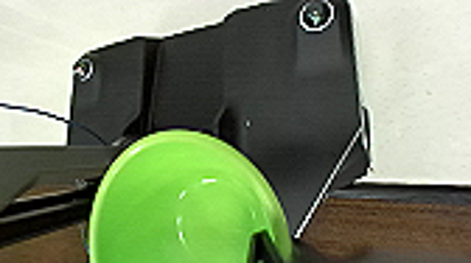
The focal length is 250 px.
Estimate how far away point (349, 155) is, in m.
0.377
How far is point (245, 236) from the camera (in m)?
0.162
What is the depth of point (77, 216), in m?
0.277
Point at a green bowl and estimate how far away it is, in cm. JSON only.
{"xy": [186, 200], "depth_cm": 17.5}
